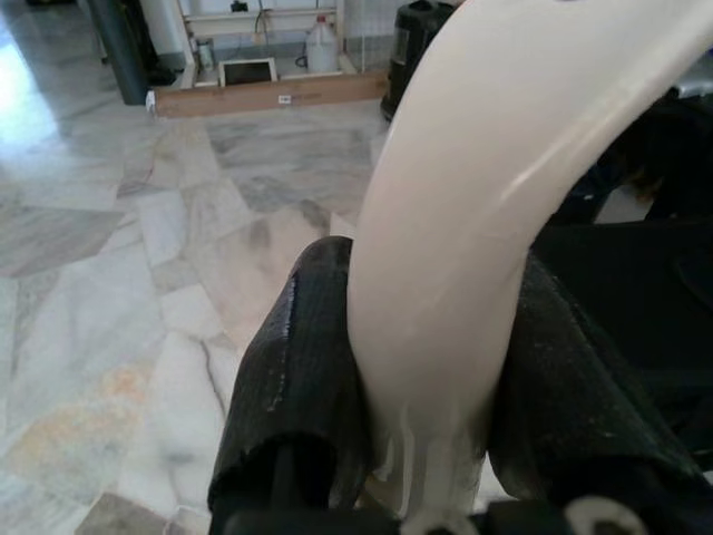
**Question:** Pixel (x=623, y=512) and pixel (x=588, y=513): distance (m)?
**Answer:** 0.006 meters

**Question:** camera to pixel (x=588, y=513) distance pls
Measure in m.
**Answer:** 0.069 meters

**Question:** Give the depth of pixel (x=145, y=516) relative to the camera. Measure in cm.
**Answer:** 75.1 centimeters

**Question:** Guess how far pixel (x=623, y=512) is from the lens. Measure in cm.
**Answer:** 7.1 centimeters

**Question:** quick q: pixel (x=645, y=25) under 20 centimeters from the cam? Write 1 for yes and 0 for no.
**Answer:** 1

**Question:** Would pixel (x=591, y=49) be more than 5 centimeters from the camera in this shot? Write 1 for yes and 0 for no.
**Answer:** 1

